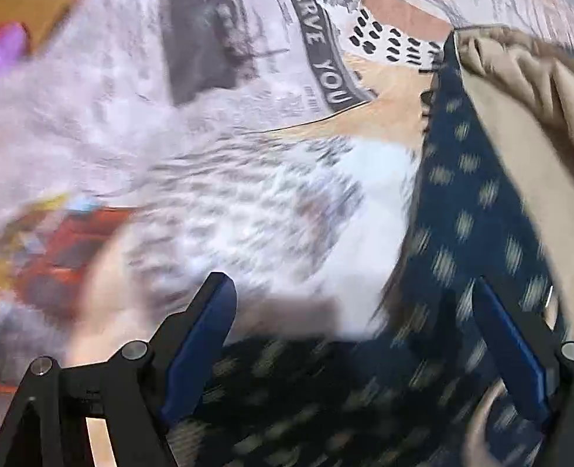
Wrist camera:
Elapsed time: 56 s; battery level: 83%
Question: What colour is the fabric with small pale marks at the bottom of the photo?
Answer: It is dark navy blue.

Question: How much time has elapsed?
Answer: 56 s

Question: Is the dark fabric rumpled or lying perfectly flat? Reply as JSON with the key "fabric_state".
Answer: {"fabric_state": "rumpled"}

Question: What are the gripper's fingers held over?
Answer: Patterned, printed fabric

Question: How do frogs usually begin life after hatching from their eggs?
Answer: They usually begin life as tadpoles that swim in water.

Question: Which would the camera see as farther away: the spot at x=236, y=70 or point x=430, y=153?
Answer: The spot at x=236, y=70.

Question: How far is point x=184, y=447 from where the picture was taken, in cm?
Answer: 16.0 centimeters.

